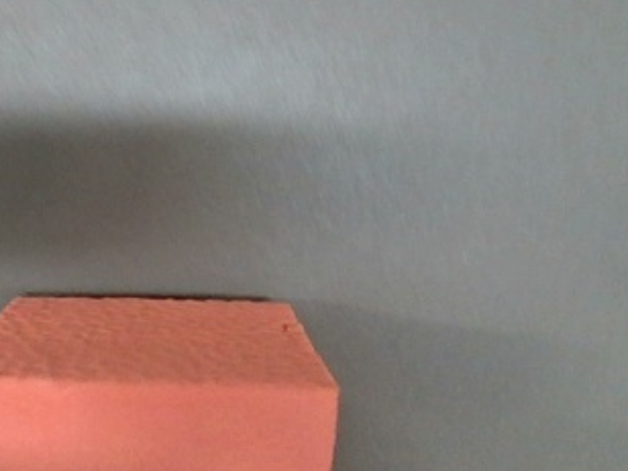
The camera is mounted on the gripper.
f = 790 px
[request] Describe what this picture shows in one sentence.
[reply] A reddish-orange block with a rough, textured face sits on a plain grey surface with soft shadows around it.
[request] Based on this photo, what's the distance between point <435, 192> and the orange block near <135, 469>? No need to be exact.
[reply] 4 inches
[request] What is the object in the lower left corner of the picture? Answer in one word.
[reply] Block
[request] Find the distance between point <353, 94> and the camera. No need to be exact.
[reply] 7 inches
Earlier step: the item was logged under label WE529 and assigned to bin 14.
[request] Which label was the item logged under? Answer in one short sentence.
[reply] The item was logged under label WE529.
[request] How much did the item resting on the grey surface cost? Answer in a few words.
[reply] Can't tell from the photo.
[request] The orange block near <135, 469> or point <435, 192>, which one's closer?
[reply] the orange block near <135, 469>
